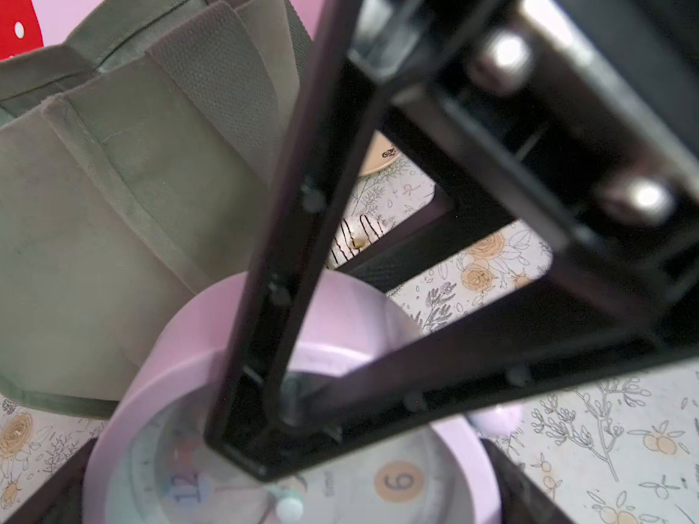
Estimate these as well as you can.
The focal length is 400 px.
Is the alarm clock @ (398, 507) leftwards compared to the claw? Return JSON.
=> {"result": false}
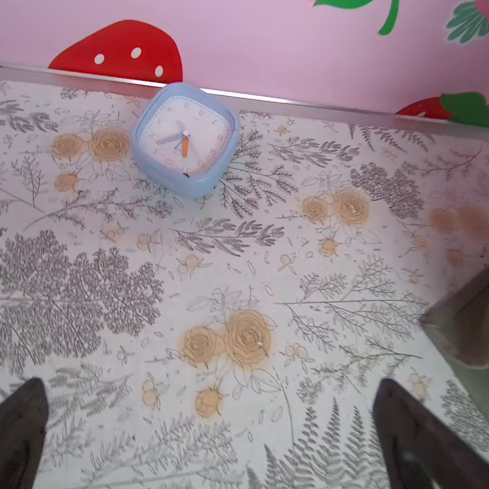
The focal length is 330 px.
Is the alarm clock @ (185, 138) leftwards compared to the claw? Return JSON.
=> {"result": true}
